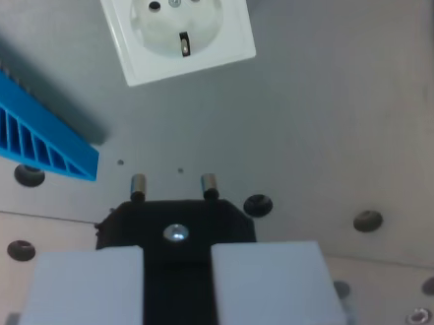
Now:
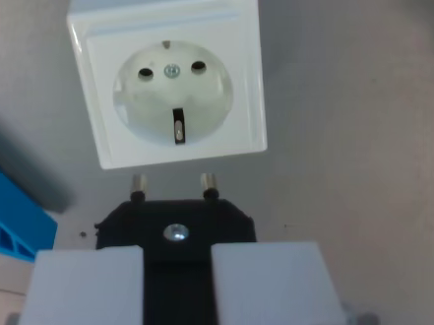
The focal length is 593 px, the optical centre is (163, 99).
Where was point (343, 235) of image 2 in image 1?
[339, 141]
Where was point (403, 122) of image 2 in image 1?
[373, 33]
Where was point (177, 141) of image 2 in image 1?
[184, 54]
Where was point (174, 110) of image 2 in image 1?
[180, 33]
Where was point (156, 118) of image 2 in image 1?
[167, 40]
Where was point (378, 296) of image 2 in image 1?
[378, 195]
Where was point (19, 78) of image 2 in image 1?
[56, 30]
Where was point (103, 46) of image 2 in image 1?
out of view
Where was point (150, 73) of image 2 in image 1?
[158, 6]
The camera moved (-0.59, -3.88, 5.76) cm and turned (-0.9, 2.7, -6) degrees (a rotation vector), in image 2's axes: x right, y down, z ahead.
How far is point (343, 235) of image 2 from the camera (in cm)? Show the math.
Match in image 1: (339, 141)
Lens distortion: small
With the camera's turn undone = (339, 141) rotated by (0.9, -2.7, 6) degrees = (304, 148)
Parallax in y = 148 - 235 = -87 px
Pixels from centre = 148 - 99 = 49 px
Depth = (focal length * move down - pixels from centre * move ahead) / parallax = (593 * (-3.88) - 49 * 5.76) / (-87) = (-2300.84 - 282.24) / (-87) = -2583.08 / (-87) = 29.7 cm
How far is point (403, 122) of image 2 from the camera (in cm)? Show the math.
Match in image 1: (373, 33)
Lens distortion: small
With the camera's turn undone = (373, 33) rotated by (0.9, -2.7, 6) degrees = (349, 45)
Parallax in y = 45 - 122 = -77 px
Pixels from centre = 45 - 99 = -54 px
Depth = (focal length * move down - pixels from centre * move ahead) / parallax = (593 * (-3.88) - (-54) * 5.76) / (-77) = (-2300.84 - (-311.04)) / (-77) = -1989.8 / (-77) = 25.8 cm
